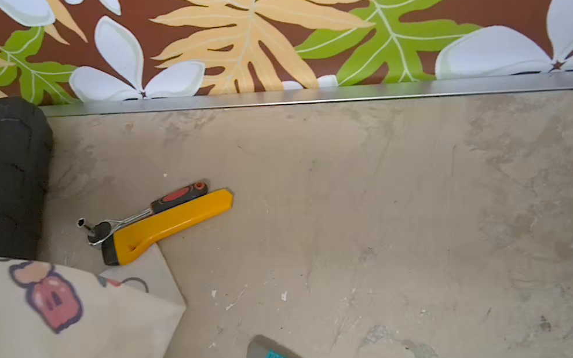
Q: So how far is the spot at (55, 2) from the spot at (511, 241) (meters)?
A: approx. 0.548 meters
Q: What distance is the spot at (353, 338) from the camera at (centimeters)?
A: approx. 33.2 centimeters
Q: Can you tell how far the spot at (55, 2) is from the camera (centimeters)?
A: approx. 47.6 centimeters
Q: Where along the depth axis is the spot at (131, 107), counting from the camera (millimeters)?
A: approx. 565 millimeters
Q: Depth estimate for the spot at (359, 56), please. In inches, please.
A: approx. 19.3 inches
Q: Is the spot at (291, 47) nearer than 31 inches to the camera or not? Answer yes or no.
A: yes
